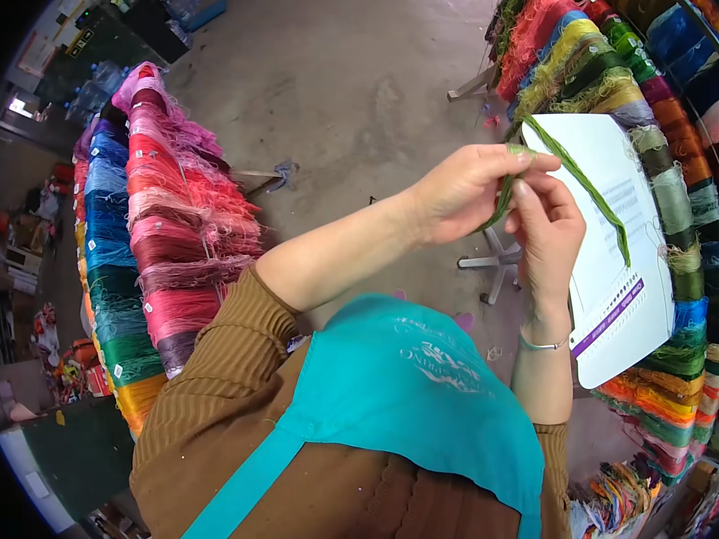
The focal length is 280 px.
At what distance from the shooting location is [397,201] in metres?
0.233

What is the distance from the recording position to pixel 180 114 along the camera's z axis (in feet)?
2.188

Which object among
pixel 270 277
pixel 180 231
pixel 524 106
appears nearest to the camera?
pixel 270 277

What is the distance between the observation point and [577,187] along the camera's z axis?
398 mm

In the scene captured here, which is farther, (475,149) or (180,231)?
(180,231)

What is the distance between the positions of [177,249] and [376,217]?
1.735 feet

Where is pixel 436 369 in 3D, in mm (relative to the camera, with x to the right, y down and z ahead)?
(71, 94, 240)

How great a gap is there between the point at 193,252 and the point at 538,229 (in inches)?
27.68

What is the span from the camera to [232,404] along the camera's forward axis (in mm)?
176

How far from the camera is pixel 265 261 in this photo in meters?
0.305

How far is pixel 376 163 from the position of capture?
4.568 ft

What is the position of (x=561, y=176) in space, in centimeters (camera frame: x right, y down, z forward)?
(38.6, -18.0, 40.4)

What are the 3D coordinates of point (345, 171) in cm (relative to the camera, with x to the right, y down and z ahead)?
(-8.1, -52.8, 143.2)

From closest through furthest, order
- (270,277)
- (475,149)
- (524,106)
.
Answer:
(475,149) → (270,277) → (524,106)

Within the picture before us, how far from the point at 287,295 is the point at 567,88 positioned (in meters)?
0.850

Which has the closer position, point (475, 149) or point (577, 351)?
point (475, 149)

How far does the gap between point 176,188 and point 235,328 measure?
0.546m

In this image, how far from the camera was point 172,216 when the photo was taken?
0.533m

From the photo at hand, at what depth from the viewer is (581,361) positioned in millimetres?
387

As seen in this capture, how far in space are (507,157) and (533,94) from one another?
2.601ft

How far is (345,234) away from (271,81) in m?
1.863

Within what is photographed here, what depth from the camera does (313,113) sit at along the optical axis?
4.905 ft
